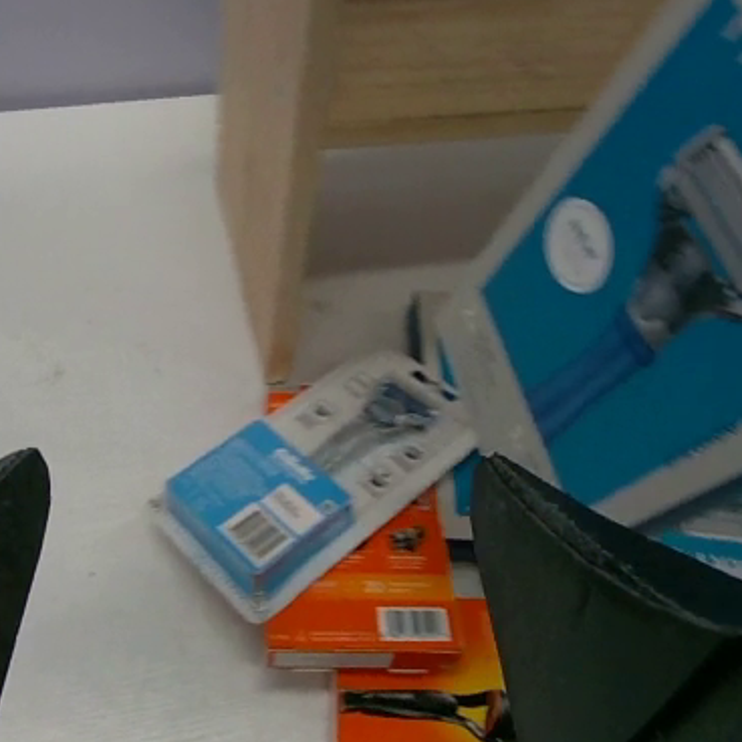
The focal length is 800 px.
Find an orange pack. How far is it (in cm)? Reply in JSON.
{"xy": [380, 609], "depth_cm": 40.4}
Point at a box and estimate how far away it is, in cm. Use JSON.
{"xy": [698, 311], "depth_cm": 22.6}
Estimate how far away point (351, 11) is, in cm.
42.2
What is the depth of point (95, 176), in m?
0.640
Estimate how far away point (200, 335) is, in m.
0.559
